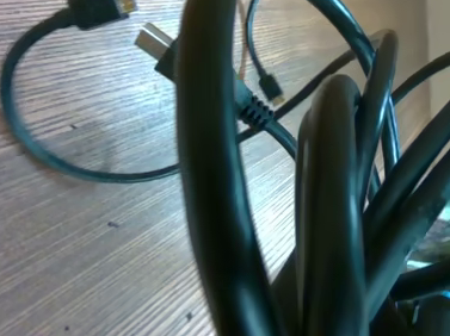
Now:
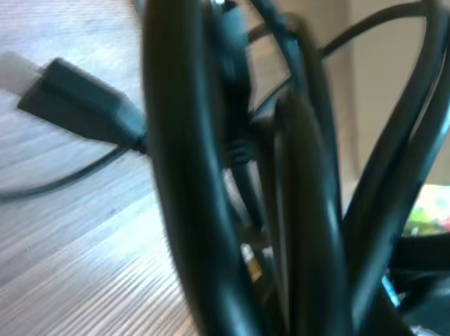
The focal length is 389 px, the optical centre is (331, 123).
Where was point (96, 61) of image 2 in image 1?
hidden
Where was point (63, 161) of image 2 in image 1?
hidden
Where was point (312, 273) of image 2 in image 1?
on the gripper
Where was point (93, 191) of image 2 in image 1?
hidden
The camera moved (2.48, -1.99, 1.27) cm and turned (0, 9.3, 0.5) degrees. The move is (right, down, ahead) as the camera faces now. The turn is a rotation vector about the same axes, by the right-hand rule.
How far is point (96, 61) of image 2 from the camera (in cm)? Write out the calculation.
Same point in image 1: hidden, so can't triangulate
Depth by eye ~ 26.9 cm
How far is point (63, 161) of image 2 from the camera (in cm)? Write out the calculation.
Same point in image 1: hidden, so can't triangulate
Depth by eye ~ 24.9 cm
